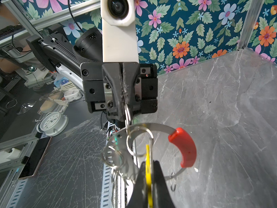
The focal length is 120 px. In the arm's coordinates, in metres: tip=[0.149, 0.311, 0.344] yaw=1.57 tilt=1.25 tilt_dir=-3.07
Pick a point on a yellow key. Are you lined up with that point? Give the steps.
Yellow key: at (148, 151)
Going straight down, the gripper lands at: (175, 205)
Gap right in the image ~ 0.003 m
Gap up in the image ~ 0.005 m
Image right, in the arm's axes = (cos(yaw), sin(yaw)) = (cos(1.57), sin(1.57)) = (0.001, 1.000)
Image up, in the arm's axes = (-sin(yaw), cos(yaw)) = (-1.000, 0.001)
Move = gap right * image right + gap up * image up = 0.003 * (0.001, 1.000) + 0.005 * (-1.000, 0.001) = (-0.005, 0.003) m
Goal = tip + move = (0.149, 0.311) + (-0.005, 0.003) = (0.144, 0.314) m
Distance to move = sqrt((-0.005)**2 + 0.003**2) = 0.006 m
Lined up (within 0.02 m)? 0.006 < 0.02, so yes
